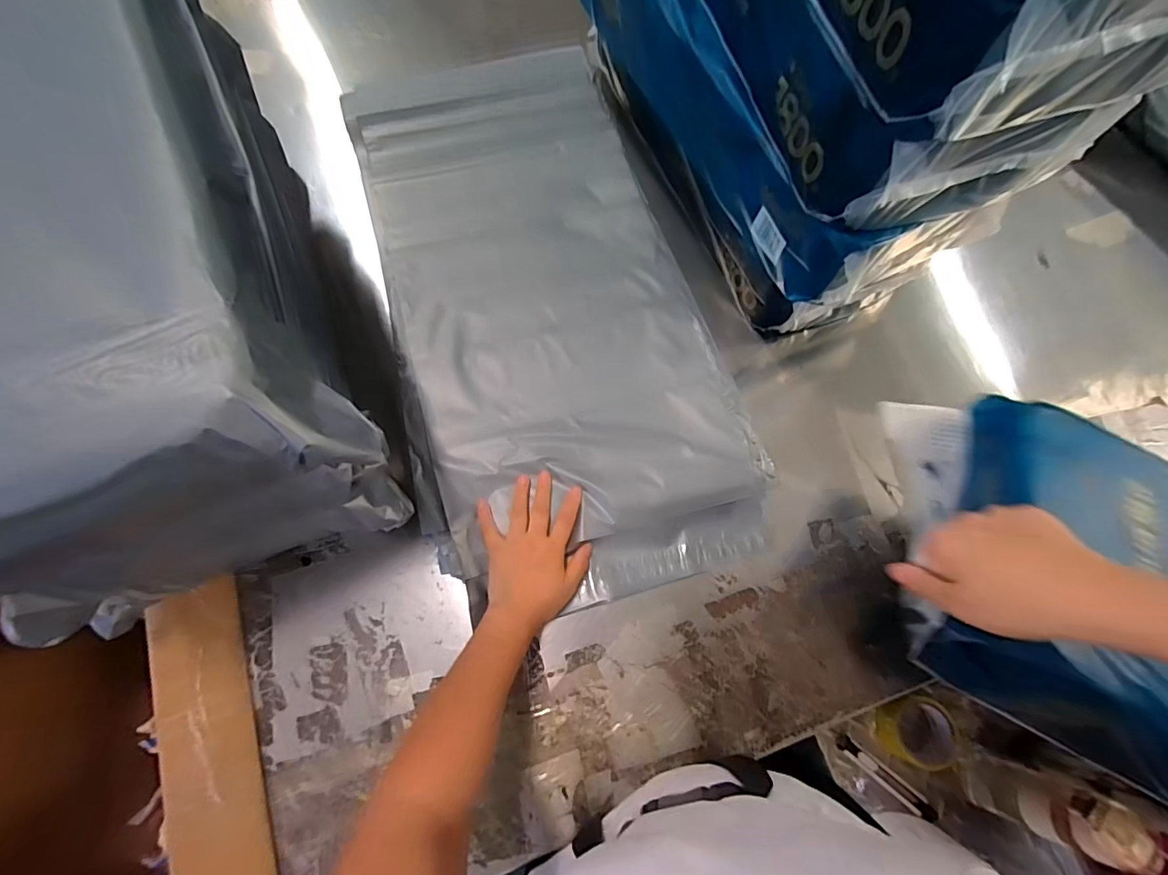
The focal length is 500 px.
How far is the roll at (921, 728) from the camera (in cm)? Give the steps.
Edges: (872, 736), (960, 736)
True size: about 13.6 cm
Size in pixels = 960 - 872 = 88 px
Distance = focal length * true size / size in pixels = 500 * 13.6 / 88 = 77.3 cm
